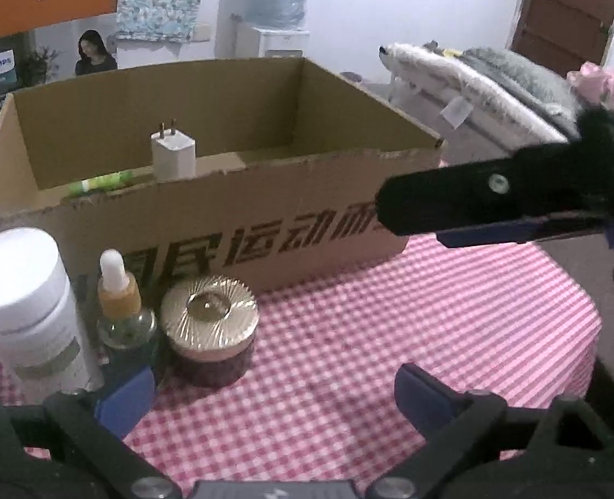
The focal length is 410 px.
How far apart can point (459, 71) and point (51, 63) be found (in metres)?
1.02

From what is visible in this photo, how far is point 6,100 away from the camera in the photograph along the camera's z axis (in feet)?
0.86

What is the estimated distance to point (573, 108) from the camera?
33.64 inches

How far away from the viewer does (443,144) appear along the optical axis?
28.7 cm

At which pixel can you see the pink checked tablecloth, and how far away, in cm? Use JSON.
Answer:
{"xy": [352, 327], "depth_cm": 28.4}

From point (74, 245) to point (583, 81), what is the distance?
1.25m

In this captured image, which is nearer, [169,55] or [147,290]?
[147,290]

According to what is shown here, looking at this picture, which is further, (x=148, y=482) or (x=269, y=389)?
(x=269, y=389)

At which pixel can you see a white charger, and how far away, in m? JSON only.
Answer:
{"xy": [172, 154], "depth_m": 0.342}

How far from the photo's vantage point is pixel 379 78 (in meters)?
2.26

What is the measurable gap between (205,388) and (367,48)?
2.26m

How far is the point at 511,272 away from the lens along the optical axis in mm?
366

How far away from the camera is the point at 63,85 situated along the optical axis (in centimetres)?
30.0

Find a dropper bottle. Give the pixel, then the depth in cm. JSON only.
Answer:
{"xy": [120, 310], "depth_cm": 17.7}

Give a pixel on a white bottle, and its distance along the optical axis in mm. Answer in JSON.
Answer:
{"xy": [24, 305], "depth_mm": 133}

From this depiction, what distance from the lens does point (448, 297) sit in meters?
0.32

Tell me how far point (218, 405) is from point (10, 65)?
3.646 feet

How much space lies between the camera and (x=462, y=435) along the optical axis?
7.6 cm

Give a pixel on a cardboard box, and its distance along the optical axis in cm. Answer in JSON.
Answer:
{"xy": [216, 234], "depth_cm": 23.2}

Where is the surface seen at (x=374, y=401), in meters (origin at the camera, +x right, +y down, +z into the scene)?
(0.043, 0.094, 0.241)

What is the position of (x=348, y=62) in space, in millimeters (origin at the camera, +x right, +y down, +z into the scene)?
(242, -1032, 2096)

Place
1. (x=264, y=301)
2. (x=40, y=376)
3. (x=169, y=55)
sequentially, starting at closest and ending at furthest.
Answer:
(x=40, y=376) → (x=264, y=301) → (x=169, y=55)

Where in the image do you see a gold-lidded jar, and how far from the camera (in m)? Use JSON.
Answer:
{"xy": [213, 332], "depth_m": 0.211}
